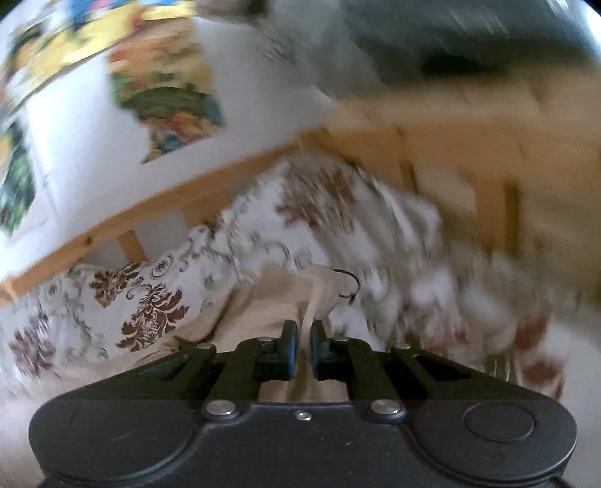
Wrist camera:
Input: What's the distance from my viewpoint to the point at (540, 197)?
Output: 8.3 inches.
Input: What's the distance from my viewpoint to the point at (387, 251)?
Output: 14.8 inches.
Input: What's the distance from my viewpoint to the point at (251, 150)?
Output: 27.3 inches.
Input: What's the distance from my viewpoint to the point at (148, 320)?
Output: 17.0 inches.
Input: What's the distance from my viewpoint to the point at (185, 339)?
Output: 13.2 inches.
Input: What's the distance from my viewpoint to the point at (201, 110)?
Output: 24.4 inches.
